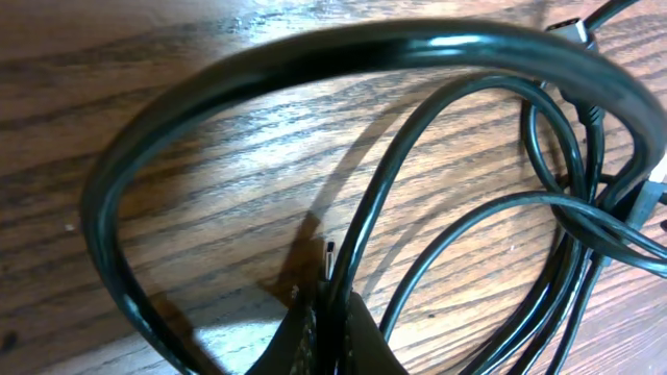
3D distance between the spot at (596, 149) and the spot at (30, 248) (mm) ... 171
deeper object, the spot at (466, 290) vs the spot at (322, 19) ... spot at (466, 290)
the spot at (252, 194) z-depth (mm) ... 82
